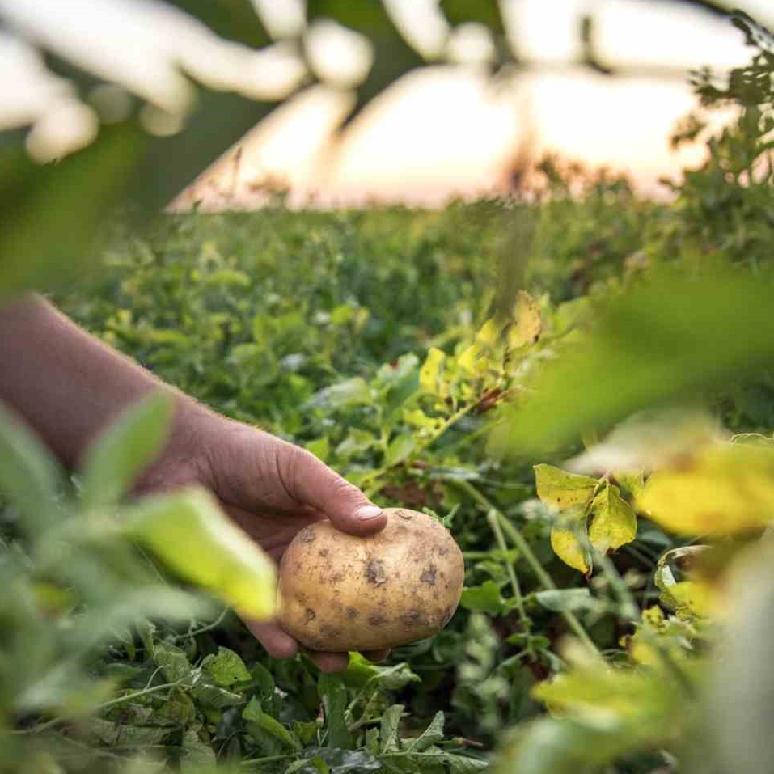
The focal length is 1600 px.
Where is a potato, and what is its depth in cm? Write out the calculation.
Pixel: (370, 584)
Opposite edges: (279, 602), (463, 564)
Size in pixels = √((463 - 279)² + (602 - 564)²) = 188 px
Physical size ≈ 8.2 cm
Depth = focal length · physical size / size in pixels = 1600 · 8.2 / 188 = 69.8 cm
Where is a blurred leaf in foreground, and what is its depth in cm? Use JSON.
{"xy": [668, 353], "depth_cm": 30.6}
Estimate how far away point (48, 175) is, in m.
0.317
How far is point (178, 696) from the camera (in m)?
0.550
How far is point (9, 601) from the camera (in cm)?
32.4
